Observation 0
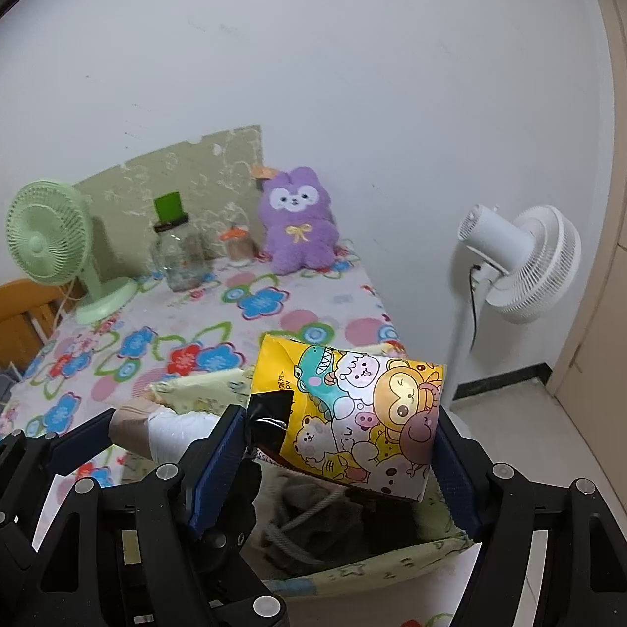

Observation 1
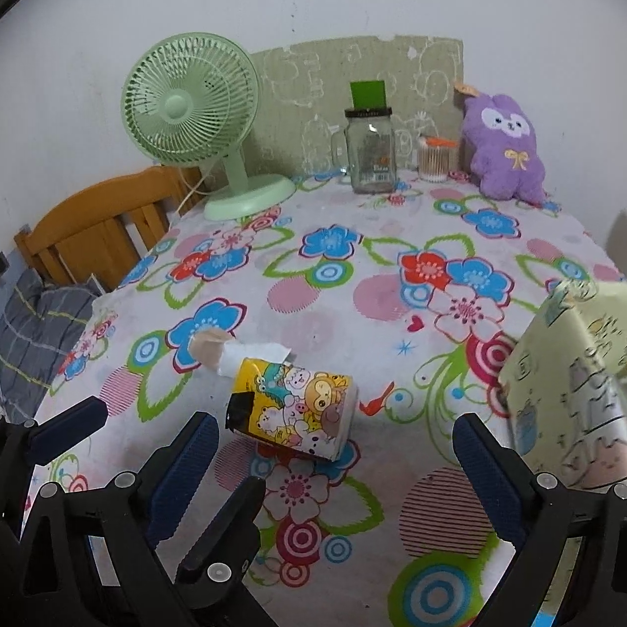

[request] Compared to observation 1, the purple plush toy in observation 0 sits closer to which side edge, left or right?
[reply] Left.
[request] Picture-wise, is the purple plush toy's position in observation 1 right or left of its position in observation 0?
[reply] Right.
